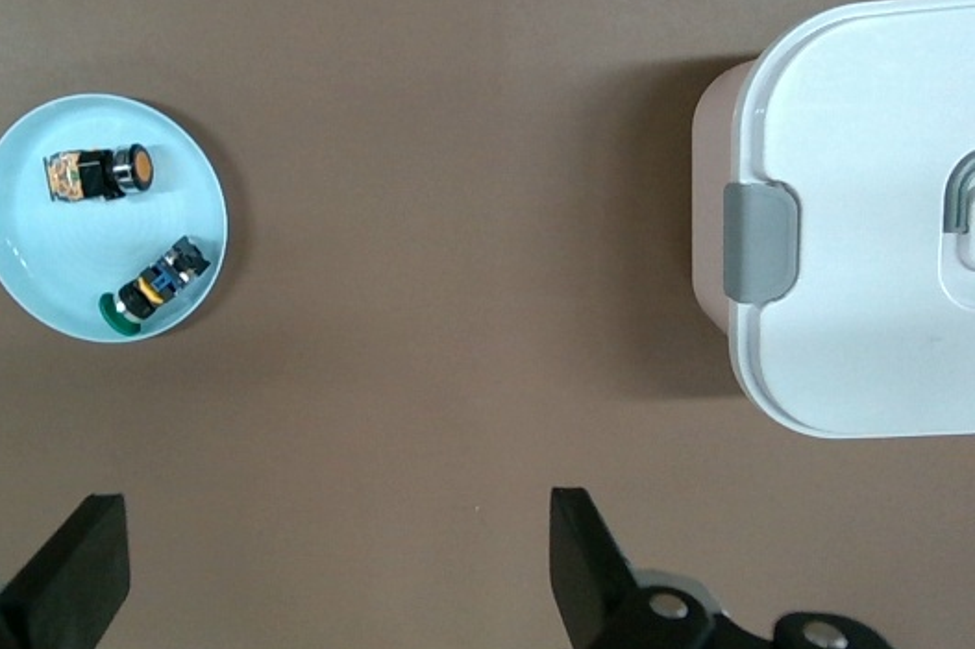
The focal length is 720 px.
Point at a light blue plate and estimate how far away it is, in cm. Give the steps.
Pixel: (60, 254)
Edge pixels: (102, 95), (102, 341)
Apparent size = 341 - 95 = 246 px
Real size ≈ 18.3 cm
Depth = focal length · real size / apparent size = 720 · 18.3 / 246 = 53.6 cm
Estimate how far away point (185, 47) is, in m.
0.516
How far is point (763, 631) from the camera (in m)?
0.582
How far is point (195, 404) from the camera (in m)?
0.566
